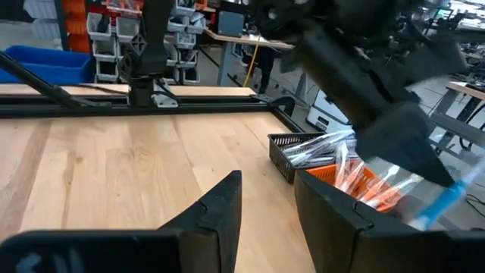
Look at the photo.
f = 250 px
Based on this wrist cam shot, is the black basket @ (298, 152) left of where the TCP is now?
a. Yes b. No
b. No
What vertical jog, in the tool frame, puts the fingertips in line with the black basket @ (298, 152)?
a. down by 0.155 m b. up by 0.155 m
a. down by 0.155 m
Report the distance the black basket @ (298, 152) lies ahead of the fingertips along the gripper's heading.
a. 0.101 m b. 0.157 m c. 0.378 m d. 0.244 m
c. 0.378 m
